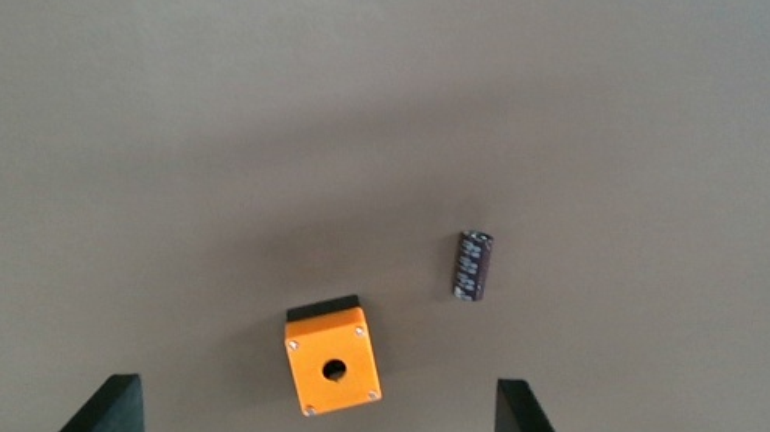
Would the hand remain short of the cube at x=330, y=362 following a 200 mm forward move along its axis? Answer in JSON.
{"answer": true}
